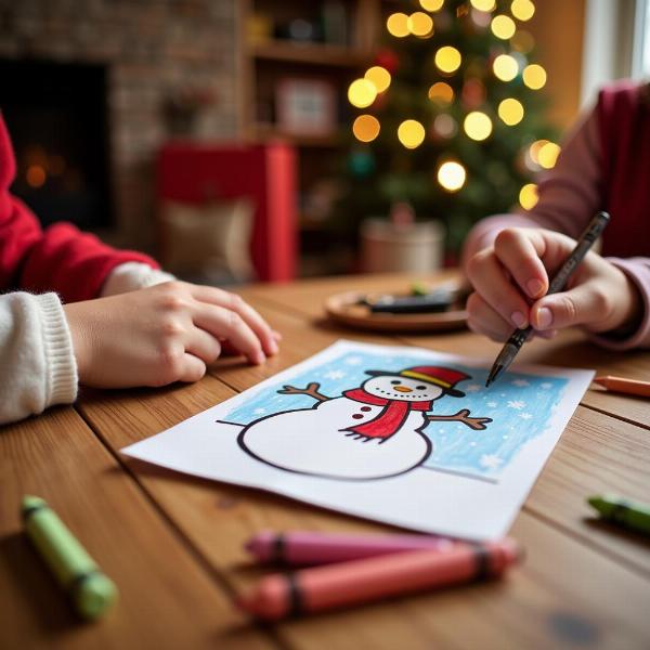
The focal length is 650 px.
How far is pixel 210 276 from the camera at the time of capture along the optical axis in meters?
2.62

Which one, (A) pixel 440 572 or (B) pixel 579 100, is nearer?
(A) pixel 440 572

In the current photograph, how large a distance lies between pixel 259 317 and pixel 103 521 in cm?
30

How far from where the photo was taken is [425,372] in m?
0.53

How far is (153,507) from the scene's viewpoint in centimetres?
32

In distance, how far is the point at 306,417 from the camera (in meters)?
0.43

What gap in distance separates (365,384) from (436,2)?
9.94 feet

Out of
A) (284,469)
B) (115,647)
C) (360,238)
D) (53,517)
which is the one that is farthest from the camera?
(360,238)

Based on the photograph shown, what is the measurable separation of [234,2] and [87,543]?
3.56 meters

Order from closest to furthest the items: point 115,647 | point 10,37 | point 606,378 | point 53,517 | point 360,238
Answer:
point 115,647 < point 53,517 < point 606,378 < point 10,37 < point 360,238

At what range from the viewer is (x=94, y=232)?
10.8 feet

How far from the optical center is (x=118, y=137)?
322 cm

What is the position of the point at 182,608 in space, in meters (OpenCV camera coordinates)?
(-0.05, 0.11, 0.25)

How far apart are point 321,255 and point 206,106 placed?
1.18 m

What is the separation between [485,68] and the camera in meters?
3.03

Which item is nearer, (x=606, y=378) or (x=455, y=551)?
(x=455, y=551)

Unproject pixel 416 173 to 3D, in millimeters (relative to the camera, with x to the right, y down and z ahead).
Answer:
(452, -746, 3197)

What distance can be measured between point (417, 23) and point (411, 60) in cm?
17

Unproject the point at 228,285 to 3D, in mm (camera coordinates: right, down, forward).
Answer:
(-386, -157, 2578)

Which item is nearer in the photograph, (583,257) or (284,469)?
(284,469)

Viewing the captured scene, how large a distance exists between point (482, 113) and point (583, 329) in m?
2.59

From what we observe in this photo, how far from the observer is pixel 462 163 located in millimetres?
3020

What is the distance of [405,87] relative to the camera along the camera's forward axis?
3.19 m
